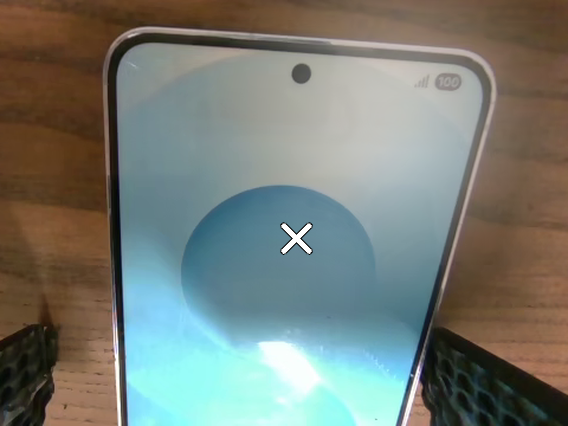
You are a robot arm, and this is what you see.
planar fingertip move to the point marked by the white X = right by 14 mm, up by 32 mm
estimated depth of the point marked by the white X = 81 mm
